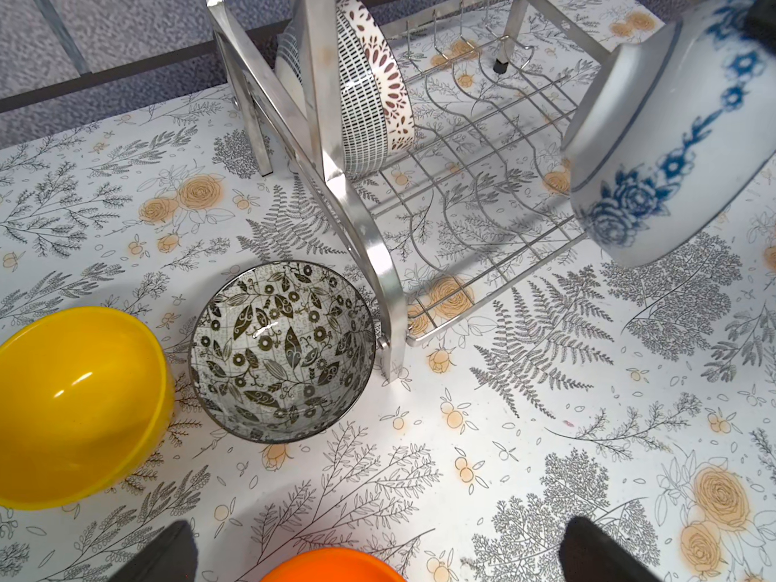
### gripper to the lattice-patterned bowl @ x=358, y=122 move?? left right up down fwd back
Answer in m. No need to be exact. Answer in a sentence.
Move 0.01 m to the left, 0.09 m up and 0.22 m forward.

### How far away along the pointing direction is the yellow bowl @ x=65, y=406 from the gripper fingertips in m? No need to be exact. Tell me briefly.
Close to 0.14 m.

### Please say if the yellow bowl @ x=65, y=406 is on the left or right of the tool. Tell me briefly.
Should be left.

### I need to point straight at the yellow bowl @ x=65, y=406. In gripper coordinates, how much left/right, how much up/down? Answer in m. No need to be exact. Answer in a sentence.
Move the gripper 0.21 m to the left and 0.08 m down.

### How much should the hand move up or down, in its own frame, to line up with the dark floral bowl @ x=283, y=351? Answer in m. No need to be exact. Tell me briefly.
Shift 0.06 m down.

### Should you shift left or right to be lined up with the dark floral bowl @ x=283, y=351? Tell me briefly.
It's left for the dark floral bowl @ x=283, y=351.

